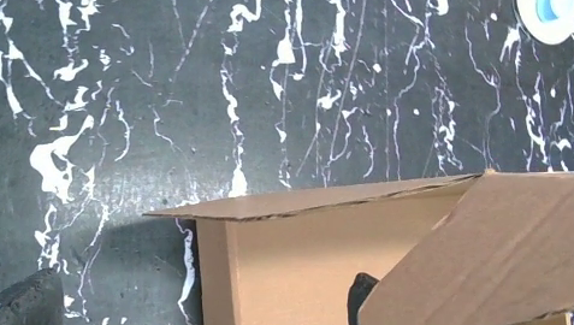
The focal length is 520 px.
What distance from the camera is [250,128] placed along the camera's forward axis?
378 millimetres

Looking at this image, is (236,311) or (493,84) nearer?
(236,311)

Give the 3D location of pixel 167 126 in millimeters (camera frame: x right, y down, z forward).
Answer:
(-82, -24, 351)

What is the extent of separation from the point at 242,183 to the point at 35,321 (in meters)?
0.26

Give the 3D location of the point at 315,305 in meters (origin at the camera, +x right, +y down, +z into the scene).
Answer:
(0.020, 0.104, 0.379)

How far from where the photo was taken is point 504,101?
0.49 metres

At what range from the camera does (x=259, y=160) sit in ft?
1.24

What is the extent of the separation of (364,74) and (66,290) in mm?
275

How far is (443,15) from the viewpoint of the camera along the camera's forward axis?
1.551ft

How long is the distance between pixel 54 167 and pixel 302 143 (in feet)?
0.58

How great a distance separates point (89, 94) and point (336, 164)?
0.19 meters

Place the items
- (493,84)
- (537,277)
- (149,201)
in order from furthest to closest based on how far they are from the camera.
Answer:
(493,84), (149,201), (537,277)

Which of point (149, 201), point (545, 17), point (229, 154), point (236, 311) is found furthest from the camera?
point (545, 17)

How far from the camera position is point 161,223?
33.9cm

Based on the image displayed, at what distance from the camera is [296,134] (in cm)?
39.4

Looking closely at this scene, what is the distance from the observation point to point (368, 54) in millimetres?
433

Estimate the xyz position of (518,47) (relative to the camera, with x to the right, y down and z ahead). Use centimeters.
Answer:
(20.2, -10.0, 50.5)

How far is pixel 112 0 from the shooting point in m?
0.35

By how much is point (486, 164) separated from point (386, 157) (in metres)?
0.10

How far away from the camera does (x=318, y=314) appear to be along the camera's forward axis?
0.38 metres

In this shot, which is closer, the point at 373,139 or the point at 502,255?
the point at 502,255

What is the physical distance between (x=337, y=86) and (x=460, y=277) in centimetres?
31.9

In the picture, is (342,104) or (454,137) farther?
(454,137)
